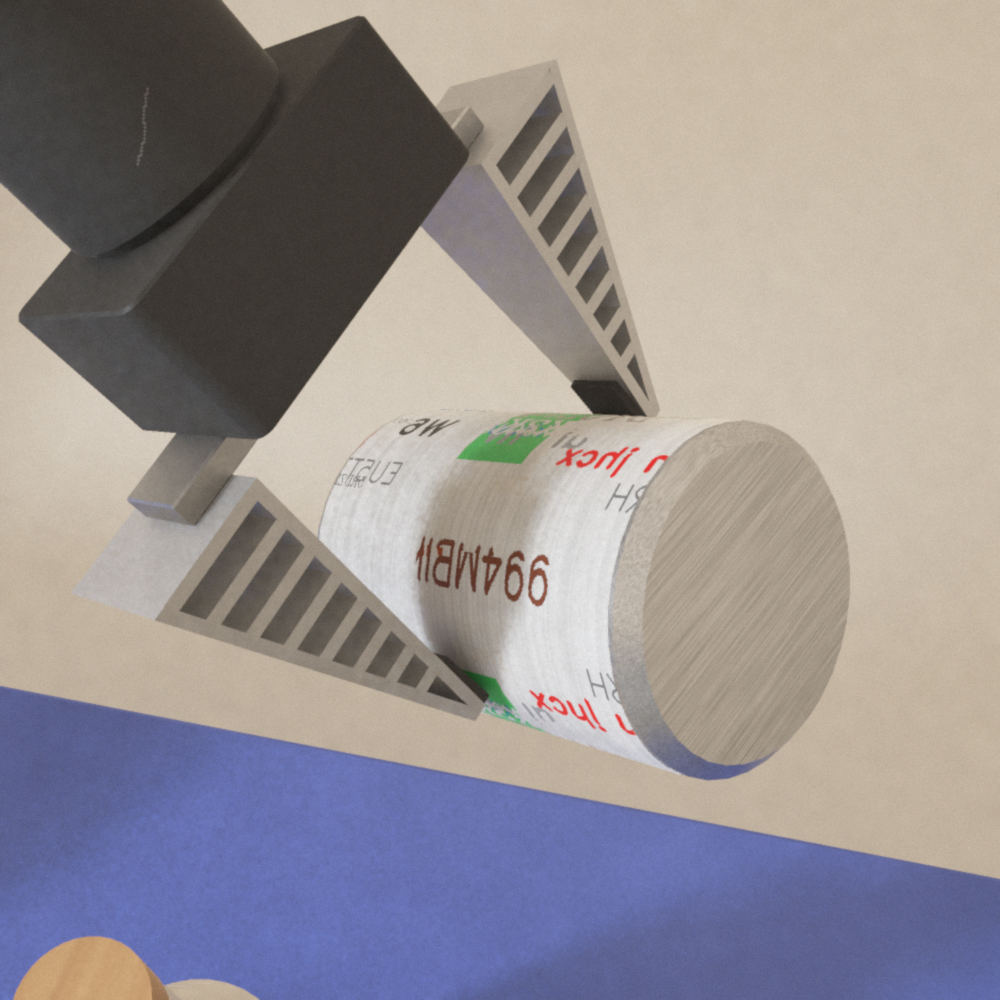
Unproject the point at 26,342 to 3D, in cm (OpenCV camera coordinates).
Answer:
(-68.4, -22.7, 190.5)

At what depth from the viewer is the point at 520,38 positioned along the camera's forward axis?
2256 mm

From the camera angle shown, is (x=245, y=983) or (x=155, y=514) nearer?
(x=155, y=514)

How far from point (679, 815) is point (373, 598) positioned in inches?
50.10

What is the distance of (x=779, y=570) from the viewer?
272 millimetres

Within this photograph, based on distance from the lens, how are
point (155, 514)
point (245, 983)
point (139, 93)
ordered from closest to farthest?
point (139, 93) → point (155, 514) → point (245, 983)

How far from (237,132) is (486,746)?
134.9 cm

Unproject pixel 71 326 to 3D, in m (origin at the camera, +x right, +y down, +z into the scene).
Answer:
(-0.074, -0.030, 0.229)

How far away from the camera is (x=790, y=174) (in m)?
2.040

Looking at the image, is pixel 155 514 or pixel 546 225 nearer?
pixel 155 514

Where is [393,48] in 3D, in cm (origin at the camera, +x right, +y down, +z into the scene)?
(-18.2, -77.2, 225.4)

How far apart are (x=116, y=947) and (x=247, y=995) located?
0.091m

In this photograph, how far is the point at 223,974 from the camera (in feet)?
1.666

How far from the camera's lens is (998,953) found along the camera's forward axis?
19.72 inches

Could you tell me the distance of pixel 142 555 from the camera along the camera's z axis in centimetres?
24.1

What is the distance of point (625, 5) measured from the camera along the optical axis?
2.296 metres

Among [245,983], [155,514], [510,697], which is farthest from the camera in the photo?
[245,983]

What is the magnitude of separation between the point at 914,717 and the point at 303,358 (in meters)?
1.417

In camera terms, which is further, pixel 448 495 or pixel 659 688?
pixel 448 495

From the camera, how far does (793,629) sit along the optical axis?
27.7 centimetres

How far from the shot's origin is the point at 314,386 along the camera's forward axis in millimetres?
1837

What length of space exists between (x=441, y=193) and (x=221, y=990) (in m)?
0.230

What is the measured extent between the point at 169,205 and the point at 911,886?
1.377ft
